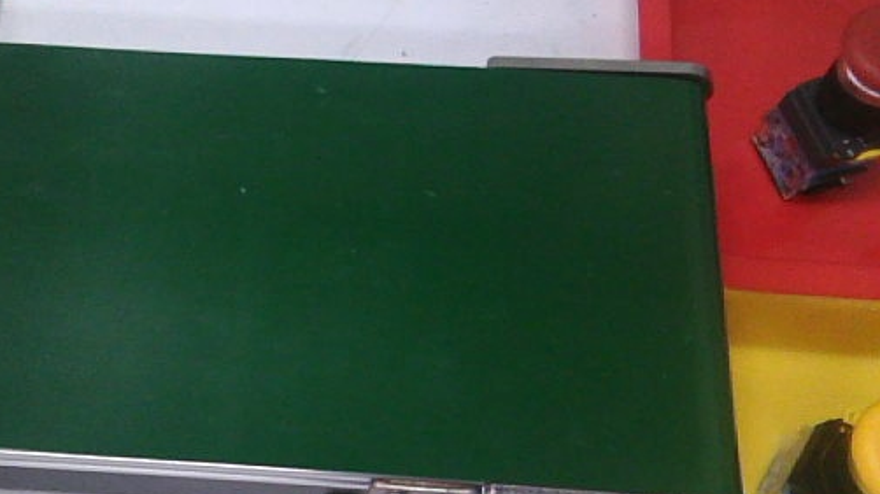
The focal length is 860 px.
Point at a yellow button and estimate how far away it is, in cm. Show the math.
Location: (868, 428)
Endpoints: (865, 412), (865, 493)
Apparent size = 493 - 412 = 81 px
True size ≈ 2.4 cm
Distance = focal length · true size / apparent size = 860 · 2.4 / 81 = 25.5 cm
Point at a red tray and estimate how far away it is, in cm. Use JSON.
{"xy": [754, 4], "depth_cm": 40.1}
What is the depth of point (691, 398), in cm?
26.9
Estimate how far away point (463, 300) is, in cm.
28.1
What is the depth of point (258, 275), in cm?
28.5
